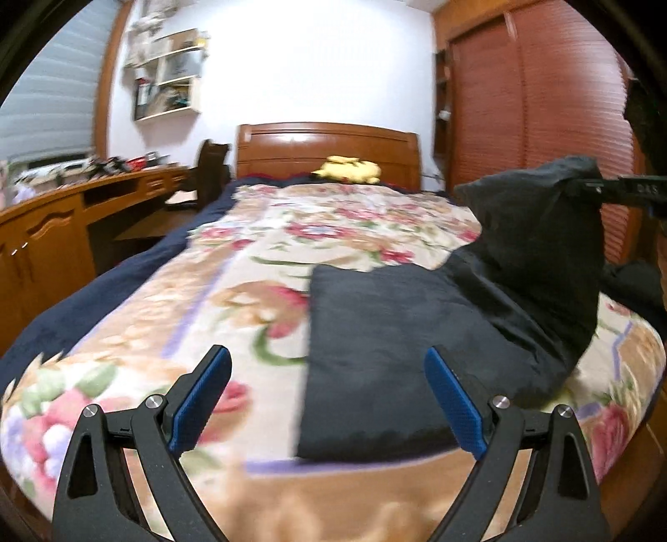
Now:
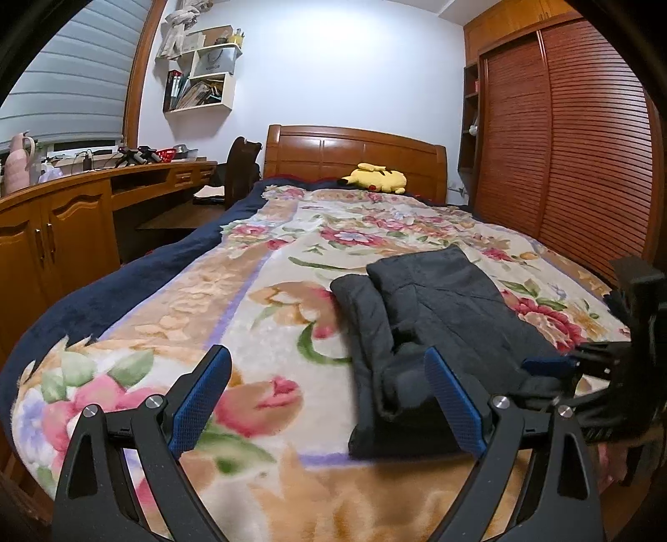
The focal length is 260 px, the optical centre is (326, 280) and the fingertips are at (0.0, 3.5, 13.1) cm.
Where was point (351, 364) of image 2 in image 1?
[308, 363]
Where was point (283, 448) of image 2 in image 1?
[230, 455]
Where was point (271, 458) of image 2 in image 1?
[219, 465]
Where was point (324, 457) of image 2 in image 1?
[270, 463]
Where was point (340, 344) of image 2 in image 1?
[297, 343]
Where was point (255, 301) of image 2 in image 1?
[214, 304]
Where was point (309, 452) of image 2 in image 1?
[255, 458]
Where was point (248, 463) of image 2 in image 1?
[196, 470]
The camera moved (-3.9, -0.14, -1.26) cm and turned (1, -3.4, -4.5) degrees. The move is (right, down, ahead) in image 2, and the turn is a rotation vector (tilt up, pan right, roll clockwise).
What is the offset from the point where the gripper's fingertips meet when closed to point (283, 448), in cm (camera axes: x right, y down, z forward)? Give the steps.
In image 1: (230, 455)
Lens distortion: too large to triangulate
Estimated depth ≈ 16.3 cm
Right of the camera ≈ -3.2 cm
Down from the camera ≈ 12.6 cm
From the fingertips = (right, down, depth) - fingertips = (-3.2, 12.6, 16.3) - (0.0, 3.5, 13.1) = (-3.2, 9.1, 3.2) cm
Between the fingers? no
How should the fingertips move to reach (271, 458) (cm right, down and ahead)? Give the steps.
In image 1: (219, 465)
Lens distortion: too large to triangulate
Estimated depth ≈ 15.4 cm
Right of the camera ≈ -4.0 cm
Down from the camera ≈ 13.0 cm
From the fingertips = (right, down, depth) - fingertips = (-4.0, 13.0, 15.4) - (0.0, 3.5, 13.1) = (-4.0, 9.5, 2.3) cm
Between the fingers? no
